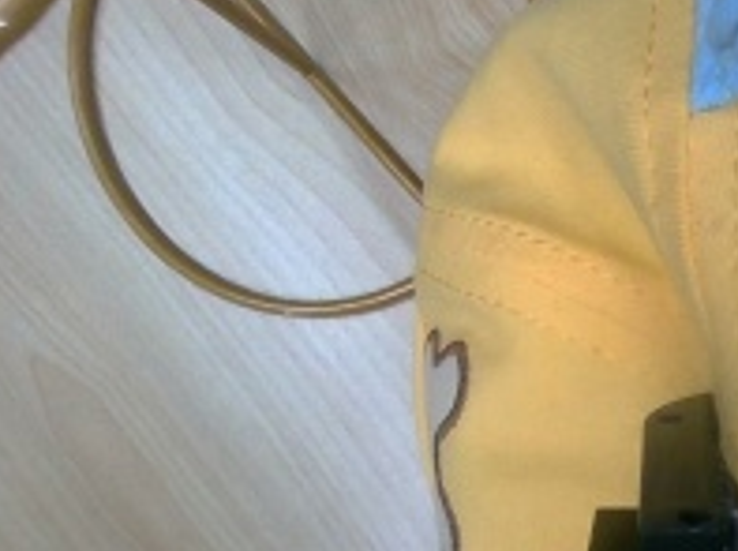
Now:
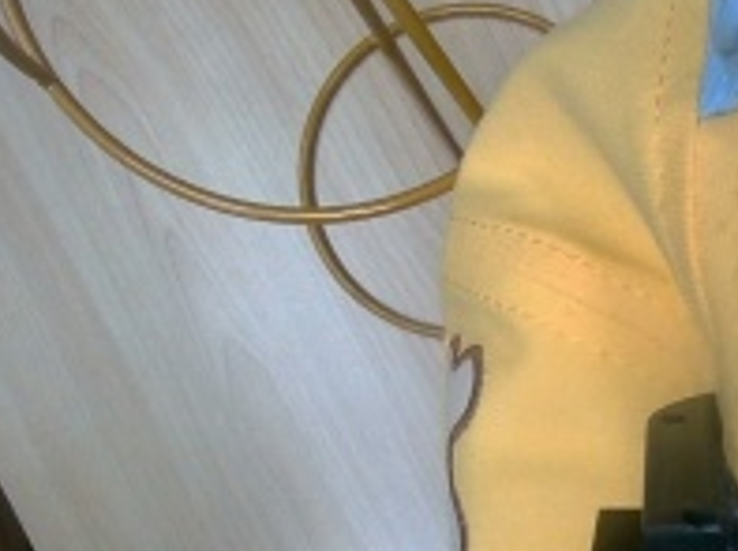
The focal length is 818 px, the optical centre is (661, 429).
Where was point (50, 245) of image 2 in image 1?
out of view
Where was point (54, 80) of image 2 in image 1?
out of view
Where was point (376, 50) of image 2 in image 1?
out of view
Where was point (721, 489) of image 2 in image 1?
on the gripper
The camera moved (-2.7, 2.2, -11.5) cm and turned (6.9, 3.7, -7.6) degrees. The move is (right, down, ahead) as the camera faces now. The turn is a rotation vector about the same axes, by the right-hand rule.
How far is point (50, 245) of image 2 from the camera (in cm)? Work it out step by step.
Same point in image 1: out of view, so can't triangulate
Depth: about 38.3 cm
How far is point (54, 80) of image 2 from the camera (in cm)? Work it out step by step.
Same point in image 1: out of view, so can't triangulate
Depth: about 38.4 cm
